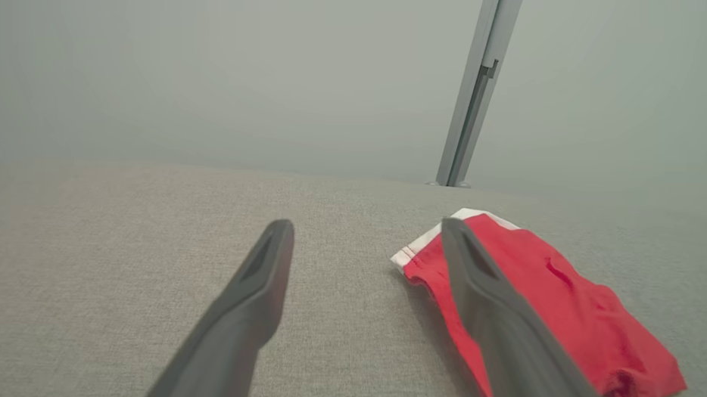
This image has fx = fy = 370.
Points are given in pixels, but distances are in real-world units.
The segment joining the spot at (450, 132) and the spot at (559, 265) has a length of 50.2 centimeters.
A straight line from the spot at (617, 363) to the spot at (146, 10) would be 72.8 centimeters long.
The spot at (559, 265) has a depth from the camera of 27.6 centimeters.
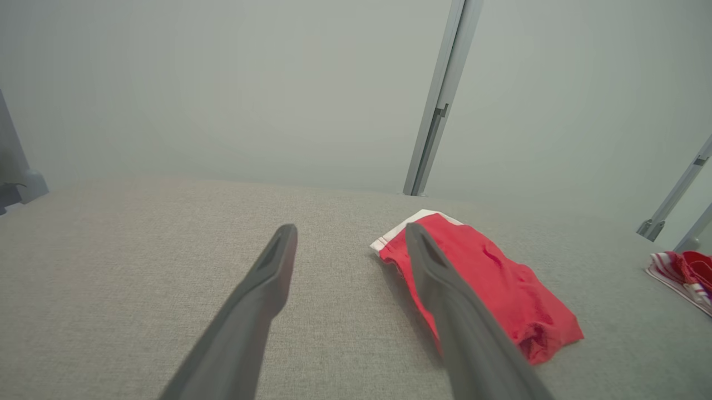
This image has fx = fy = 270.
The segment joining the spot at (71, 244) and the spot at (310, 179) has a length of 51.6 centimeters.
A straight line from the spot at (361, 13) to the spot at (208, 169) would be 51.3 centimeters long.
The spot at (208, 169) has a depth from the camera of 68.7 centimeters.
